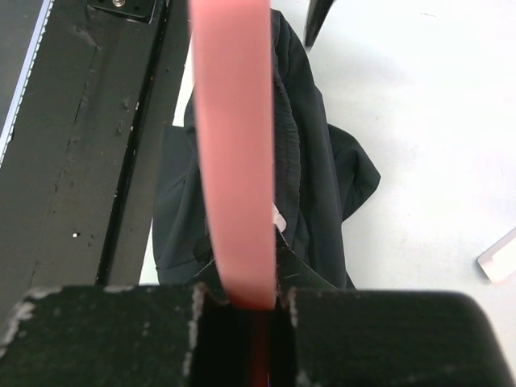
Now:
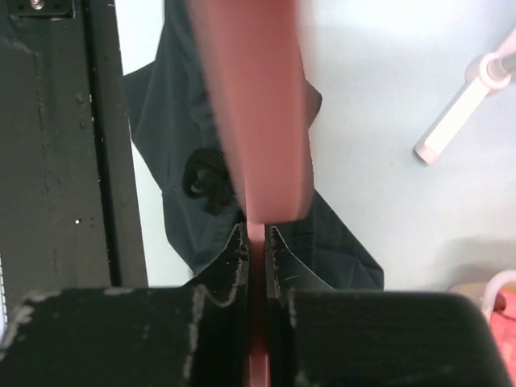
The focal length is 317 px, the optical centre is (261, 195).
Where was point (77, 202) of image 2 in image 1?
[83, 213]
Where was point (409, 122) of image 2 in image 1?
[475, 228]
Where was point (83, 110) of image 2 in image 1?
[125, 116]
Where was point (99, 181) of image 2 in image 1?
[115, 196]
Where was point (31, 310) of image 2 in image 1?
on the gripper
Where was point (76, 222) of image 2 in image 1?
[74, 235]
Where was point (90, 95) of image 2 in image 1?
[138, 103]
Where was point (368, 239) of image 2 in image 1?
hidden
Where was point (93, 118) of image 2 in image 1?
[132, 128]
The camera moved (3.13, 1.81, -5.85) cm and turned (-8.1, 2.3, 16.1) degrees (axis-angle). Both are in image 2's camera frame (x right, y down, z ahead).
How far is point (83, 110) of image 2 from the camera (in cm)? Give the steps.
In image 1: (125, 116)
Lens distortion: small
Without the rotation = (125, 116) rotated by (8.1, -2.3, -16.1) degrees = (80, 111)
Shift in x = 80 - 83 = -3 px, too small to triangulate
Estimated depth: about 39.4 cm
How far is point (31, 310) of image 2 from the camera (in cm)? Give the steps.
In image 1: it moves with the camera, so can't triangulate
Estimated depth: about 3.4 cm
